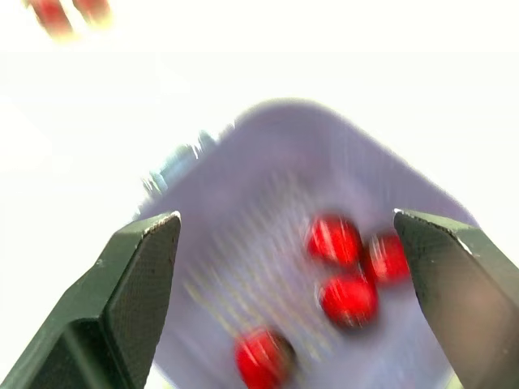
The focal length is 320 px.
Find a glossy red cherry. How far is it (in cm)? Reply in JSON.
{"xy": [263, 354], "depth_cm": 16.9}
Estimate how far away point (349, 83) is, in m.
0.261
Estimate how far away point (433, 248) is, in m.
0.079
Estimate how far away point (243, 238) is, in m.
0.211
